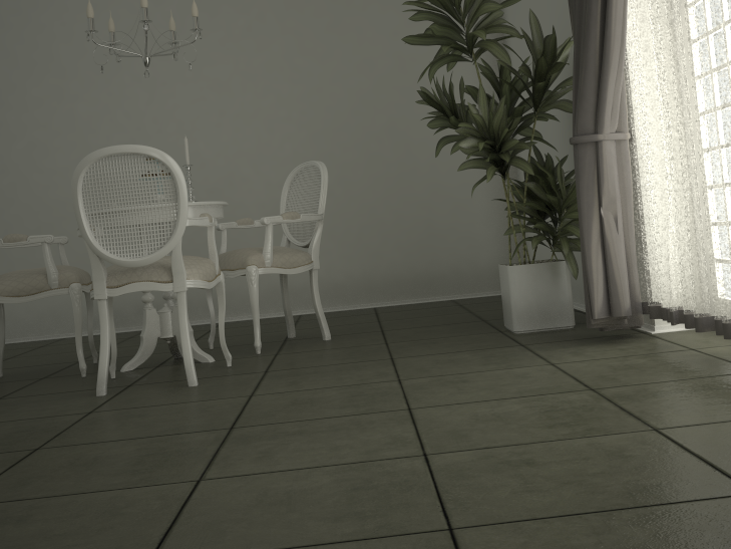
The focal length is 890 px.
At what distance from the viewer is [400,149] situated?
709 centimetres

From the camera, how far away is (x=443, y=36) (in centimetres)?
443

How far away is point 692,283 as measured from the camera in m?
3.35

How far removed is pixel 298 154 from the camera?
279 inches

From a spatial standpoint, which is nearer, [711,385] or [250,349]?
[711,385]

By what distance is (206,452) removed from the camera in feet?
8.74

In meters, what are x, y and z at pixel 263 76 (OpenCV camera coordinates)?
(-0.82, -1.58, 7.04)

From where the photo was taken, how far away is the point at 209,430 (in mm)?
2978

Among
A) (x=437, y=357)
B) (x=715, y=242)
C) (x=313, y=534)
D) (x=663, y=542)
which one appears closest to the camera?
(x=663, y=542)

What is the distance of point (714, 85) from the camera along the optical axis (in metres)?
2.96

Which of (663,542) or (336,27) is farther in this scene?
(336,27)

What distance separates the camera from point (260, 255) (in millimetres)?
4879

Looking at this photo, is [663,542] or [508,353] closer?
[663,542]

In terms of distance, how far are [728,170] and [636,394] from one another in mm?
830

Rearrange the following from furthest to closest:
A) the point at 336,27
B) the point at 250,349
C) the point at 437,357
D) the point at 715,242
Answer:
the point at 336,27 > the point at 250,349 > the point at 437,357 > the point at 715,242

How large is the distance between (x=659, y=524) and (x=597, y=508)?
0.50ft

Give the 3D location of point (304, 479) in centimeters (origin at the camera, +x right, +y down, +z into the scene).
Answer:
(-15, 50, 226)

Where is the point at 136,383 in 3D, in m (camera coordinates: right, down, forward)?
(-1.05, 0.50, 4.20)

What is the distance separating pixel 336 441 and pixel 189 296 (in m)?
4.68

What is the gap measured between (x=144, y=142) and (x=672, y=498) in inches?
234

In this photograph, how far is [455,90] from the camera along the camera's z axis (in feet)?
23.2

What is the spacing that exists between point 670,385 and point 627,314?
1.04m

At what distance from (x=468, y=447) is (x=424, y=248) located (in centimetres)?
478
